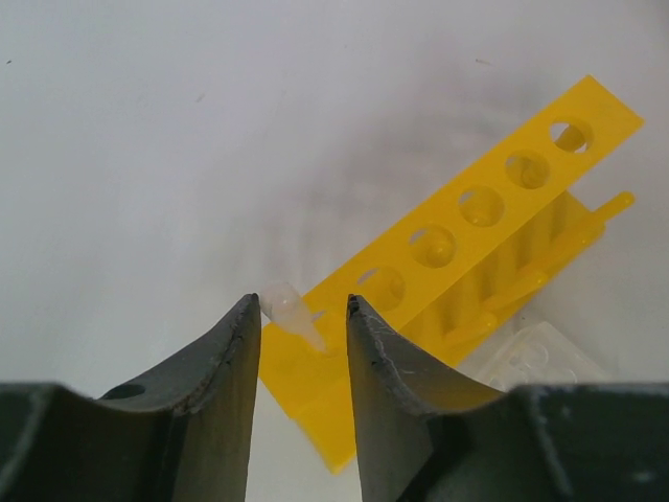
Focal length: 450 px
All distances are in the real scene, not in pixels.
What distance is there between the spot at pixel [202, 342] and the spot at pixel [170, 323]?
19.9 cm
Need depth of the spot at pixel [170, 323] from the camera.
28.4 cm
Estimate how far from the lens the spot at pixel [406, 313] is.
20.2 cm
Determine the additional camera distance of the spot at pixel [101, 332] over the spot at pixel [202, 342].
17.9 cm
